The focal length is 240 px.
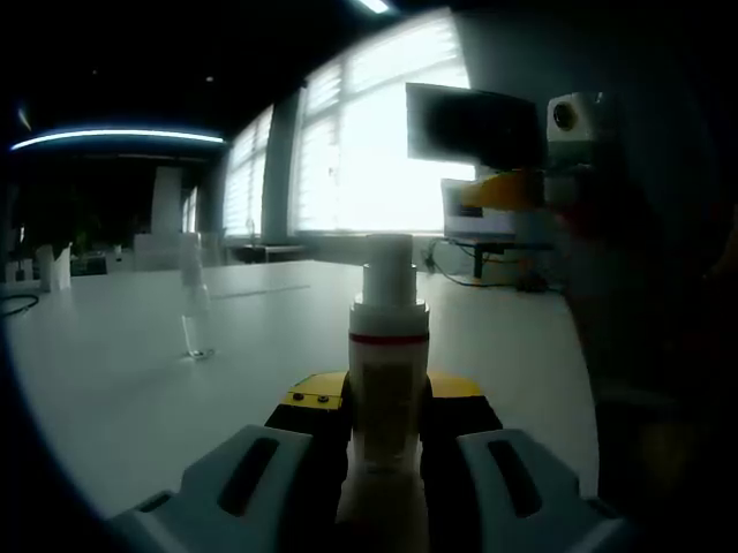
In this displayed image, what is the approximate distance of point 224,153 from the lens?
11.703 ft

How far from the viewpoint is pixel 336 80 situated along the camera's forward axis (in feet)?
6.610

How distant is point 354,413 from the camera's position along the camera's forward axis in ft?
0.281

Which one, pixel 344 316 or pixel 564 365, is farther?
pixel 344 316

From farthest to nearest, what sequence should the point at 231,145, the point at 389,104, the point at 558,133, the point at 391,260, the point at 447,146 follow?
the point at 231,145
the point at 389,104
the point at 447,146
the point at 558,133
the point at 391,260

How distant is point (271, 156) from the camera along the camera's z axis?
2.609 meters

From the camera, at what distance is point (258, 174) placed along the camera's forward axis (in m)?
2.827

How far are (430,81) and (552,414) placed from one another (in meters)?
1.995

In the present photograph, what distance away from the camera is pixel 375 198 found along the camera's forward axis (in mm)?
1746

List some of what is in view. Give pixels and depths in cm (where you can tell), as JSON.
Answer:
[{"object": "broad white table", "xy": [138, 392]}, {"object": "clear plastic cover", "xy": [193, 302]}, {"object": "white pump bottle", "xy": [389, 380], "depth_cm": 8.0}]

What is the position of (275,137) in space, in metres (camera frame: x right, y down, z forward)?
(-1.304, -1.652, 2.577)

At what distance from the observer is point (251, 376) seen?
16.7cm

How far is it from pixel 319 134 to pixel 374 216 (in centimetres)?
116.7

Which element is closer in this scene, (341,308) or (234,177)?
(341,308)

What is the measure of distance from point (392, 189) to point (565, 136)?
157.2cm

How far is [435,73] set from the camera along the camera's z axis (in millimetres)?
1368

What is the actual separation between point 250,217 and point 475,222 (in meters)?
2.959

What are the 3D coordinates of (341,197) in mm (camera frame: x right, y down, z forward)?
(-301, -586, 1954)
